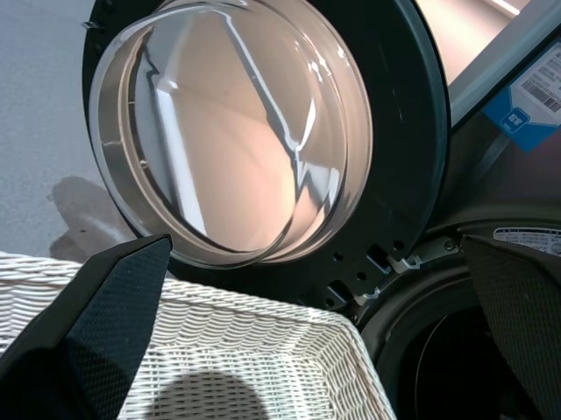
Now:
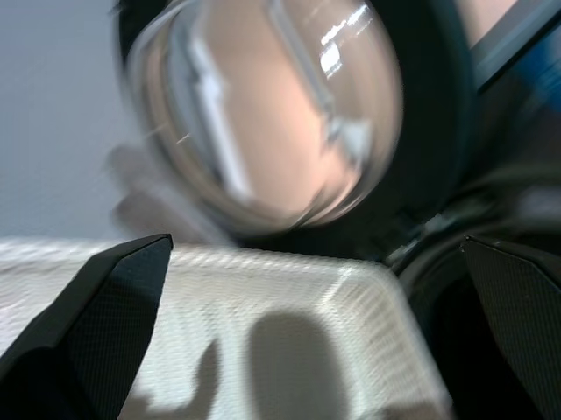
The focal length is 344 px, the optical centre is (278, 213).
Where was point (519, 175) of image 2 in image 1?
[485, 217]
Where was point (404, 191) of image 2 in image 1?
[374, 229]
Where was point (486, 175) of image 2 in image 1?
[452, 217]
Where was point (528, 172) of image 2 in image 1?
[494, 214]
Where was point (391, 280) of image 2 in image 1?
[354, 330]
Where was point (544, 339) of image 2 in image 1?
on the gripper
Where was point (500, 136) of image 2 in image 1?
[464, 179]
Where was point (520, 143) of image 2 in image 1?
[484, 186]
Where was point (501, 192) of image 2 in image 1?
[468, 234]
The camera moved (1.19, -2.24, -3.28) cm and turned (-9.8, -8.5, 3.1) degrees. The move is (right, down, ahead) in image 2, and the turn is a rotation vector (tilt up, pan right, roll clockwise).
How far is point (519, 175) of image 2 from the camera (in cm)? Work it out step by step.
In image 1: (485, 217)
Lens distortion: small
With the camera's turn undone = (485, 217) rotated by (9.8, 8.5, -3.1) degrees = (565, 140)
Disparity in x = 565 - 519 = 46 px
Pixels from centre = 565 - 278 = 287 px
Depth = (focal length * move right - pixels from centre * move ahead) / disparity = (344 * 1.19 - 287 * (-3.28)) / 46 = (409.36 - (-941.36)) / 46 = 1350.72 / 46 = 29.4 cm
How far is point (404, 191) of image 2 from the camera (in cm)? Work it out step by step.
In image 1: (374, 229)
Lens distortion: small
With the camera's turn undone = (374, 229) rotated by (9.8, 8.5, -3.1) degrees = (432, 162)
Disparity in y = 162 - 191 = -29 px
Pixels from centre = 162 - 213 = -51 px
Depth = (focal length * move down - pixels from centre * move ahead) / disparity = (344 * (-2.24) - (-51) * (-3.28)) / (-29) = (-770.56 - 167.28) / (-29) = -937.84 / (-29) = 32.3 cm
